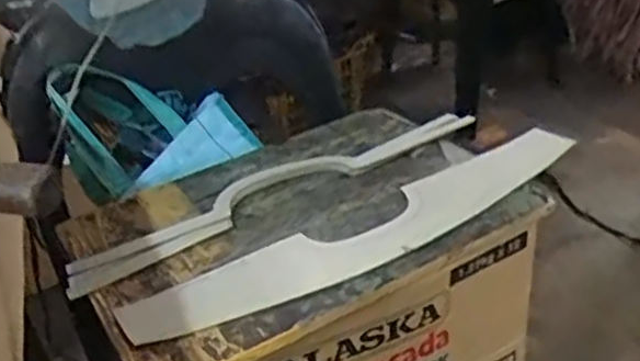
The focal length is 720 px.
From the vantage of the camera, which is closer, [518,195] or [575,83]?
[518,195]

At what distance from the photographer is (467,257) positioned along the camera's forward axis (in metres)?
0.60

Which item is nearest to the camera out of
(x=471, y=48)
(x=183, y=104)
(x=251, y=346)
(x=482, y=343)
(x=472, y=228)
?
(x=251, y=346)

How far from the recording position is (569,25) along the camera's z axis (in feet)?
6.75

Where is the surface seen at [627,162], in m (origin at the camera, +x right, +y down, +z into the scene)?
(0.838, -0.048, 1.970)

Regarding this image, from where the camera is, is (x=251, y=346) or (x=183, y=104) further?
(x=183, y=104)

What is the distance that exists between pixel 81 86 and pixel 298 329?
1.239ft

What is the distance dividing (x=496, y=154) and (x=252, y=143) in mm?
294

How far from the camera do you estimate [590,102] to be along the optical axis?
2019 mm

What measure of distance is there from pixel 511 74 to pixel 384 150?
1.38 meters

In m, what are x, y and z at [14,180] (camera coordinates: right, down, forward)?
(-0.171, 0.000, 0.401)

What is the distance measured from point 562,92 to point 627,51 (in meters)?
0.21

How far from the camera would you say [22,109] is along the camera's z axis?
71.1 centimetres

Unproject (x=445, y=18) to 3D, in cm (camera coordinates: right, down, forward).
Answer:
(39.5, -51.0, 227.2)

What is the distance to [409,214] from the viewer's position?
0.63 meters

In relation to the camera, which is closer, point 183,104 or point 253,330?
point 253,330

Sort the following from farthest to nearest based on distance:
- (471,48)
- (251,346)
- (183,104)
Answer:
1. (471,48)
2. (183,104)
3. (251,346)

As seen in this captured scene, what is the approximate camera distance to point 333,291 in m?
0.56

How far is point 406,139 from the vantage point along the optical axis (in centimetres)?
73.8

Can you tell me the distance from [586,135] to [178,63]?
1.47m

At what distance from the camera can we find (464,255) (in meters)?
0.59

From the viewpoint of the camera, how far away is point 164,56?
805 mm

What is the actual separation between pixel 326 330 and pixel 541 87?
1.65m
